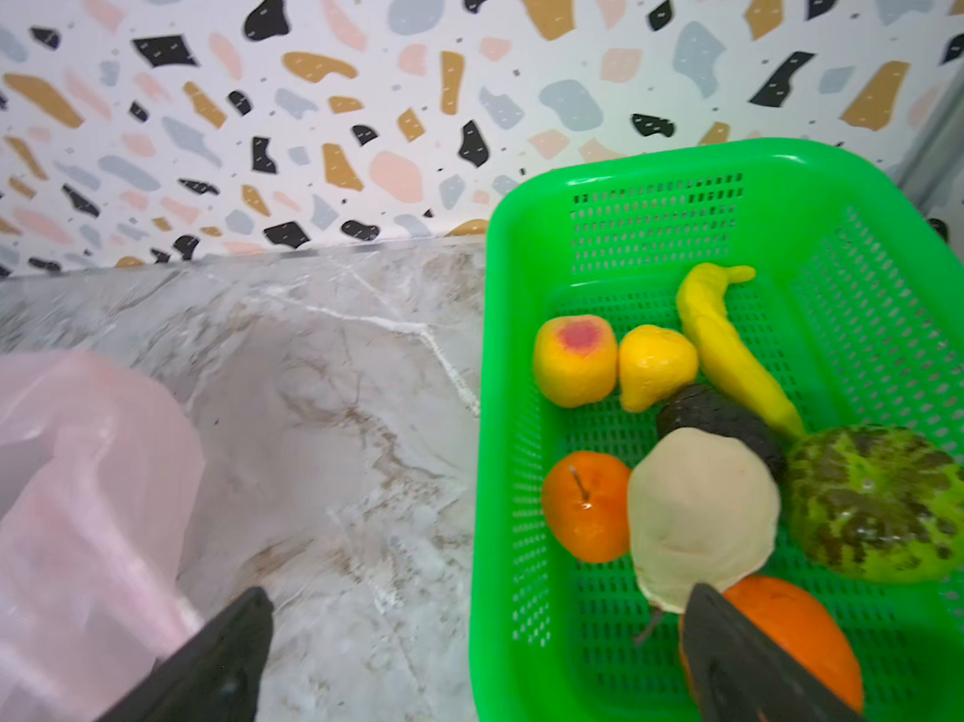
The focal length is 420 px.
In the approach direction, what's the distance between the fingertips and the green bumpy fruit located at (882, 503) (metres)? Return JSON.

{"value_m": 0.083}

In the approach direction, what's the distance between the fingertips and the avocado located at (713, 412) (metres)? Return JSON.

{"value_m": 0.148}

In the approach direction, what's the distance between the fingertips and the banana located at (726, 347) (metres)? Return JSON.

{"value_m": 0.202}

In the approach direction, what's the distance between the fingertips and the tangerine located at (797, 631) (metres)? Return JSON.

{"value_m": 0.054}

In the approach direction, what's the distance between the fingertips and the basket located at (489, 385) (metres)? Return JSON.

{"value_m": 0.147}

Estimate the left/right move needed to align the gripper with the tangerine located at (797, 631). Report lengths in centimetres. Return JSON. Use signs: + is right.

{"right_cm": 14.5}

